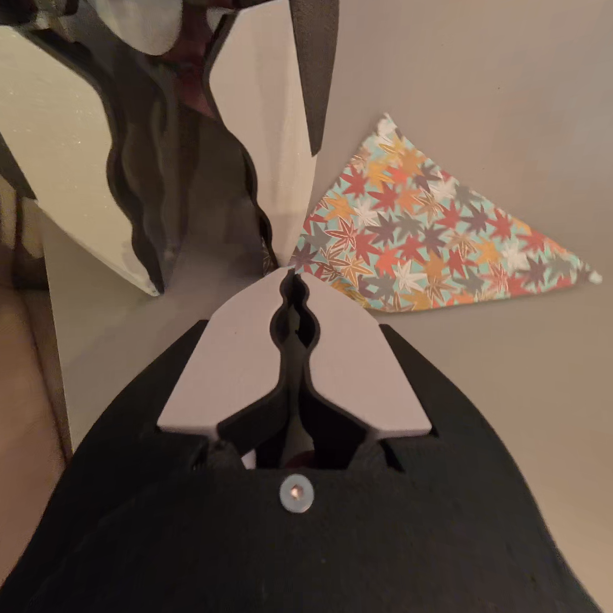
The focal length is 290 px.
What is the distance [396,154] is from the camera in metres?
0.163

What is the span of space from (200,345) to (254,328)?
0.055 ft

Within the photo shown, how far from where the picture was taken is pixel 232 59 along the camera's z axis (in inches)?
2.91

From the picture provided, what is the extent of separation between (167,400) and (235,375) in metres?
0.017

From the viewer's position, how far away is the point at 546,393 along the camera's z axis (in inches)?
6.46

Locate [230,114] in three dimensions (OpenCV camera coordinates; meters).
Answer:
(-0.023, -0.057, 0.082)

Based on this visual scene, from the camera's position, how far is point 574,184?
0.590ft

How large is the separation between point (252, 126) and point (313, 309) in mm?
62

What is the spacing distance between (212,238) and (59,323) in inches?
3.14

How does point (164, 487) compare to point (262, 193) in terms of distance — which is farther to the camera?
point (262, 193)

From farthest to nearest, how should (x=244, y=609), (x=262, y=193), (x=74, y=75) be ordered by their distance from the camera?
(x=262, y=193)
(x=74, y=75)
(x=244, y=609)

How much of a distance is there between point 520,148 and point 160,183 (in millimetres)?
210

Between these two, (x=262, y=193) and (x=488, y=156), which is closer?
(x=262, y=193)

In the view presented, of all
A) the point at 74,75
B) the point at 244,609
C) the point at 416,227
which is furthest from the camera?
the point at 416,227

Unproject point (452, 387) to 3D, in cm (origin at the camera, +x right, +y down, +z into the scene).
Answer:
(3.7, 2.1, 7.5)

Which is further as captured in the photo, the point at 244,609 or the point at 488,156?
the point at 488,156

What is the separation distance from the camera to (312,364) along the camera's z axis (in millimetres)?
79

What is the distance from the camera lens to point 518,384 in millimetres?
162

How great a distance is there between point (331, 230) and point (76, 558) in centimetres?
14.3

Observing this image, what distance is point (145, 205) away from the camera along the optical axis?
0.137 m

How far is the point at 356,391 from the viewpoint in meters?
0.073

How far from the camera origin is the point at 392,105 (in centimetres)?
16.5

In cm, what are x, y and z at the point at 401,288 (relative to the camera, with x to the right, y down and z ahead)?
(5.1, -1.0, 15.6)
